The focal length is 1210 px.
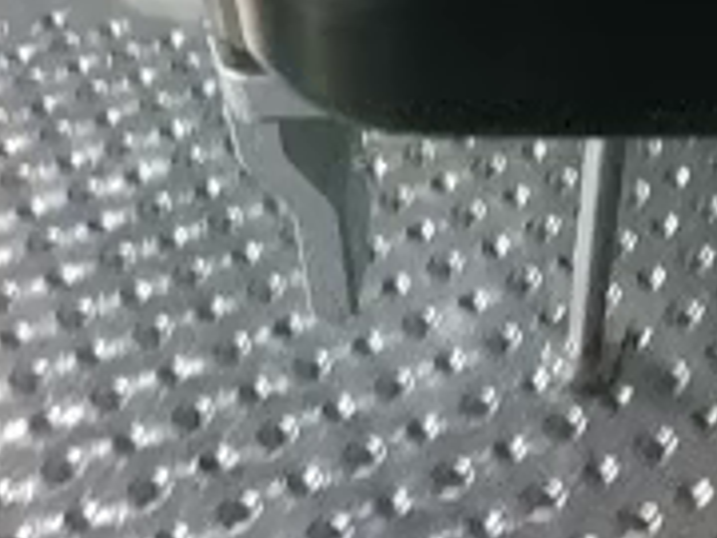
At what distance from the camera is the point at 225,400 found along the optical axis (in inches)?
10.93

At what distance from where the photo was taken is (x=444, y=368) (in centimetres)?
27.9

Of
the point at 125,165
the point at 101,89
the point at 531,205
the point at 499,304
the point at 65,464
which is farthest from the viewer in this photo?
the point at 101,89

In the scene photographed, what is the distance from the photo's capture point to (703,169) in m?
0.320

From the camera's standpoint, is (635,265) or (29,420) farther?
(635,265)

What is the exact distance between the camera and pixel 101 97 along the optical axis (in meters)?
0.360

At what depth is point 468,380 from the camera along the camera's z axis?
0.276m

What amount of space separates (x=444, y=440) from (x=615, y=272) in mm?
66

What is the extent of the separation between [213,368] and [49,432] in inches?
1.47

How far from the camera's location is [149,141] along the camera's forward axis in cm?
34.5

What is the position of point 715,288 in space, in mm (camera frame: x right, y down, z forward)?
(87, 5, 290)

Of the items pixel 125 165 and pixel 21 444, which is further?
pixel 125 165

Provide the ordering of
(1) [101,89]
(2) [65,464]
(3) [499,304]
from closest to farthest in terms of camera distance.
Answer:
(2) [65,464]
(3) [499,304]
(1) [101,89]

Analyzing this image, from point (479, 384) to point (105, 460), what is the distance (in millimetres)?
83

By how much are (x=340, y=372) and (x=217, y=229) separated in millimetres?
61

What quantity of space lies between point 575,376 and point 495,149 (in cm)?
8.4

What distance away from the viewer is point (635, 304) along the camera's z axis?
0.947ft

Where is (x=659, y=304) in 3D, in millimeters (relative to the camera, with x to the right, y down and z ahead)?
(73, 9, 288)

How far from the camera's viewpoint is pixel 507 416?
268mm

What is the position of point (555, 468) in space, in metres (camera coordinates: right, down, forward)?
(0.042, 0.043, 0.258)

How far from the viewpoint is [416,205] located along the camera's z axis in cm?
31.9

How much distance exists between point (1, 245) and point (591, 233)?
6.13 inches
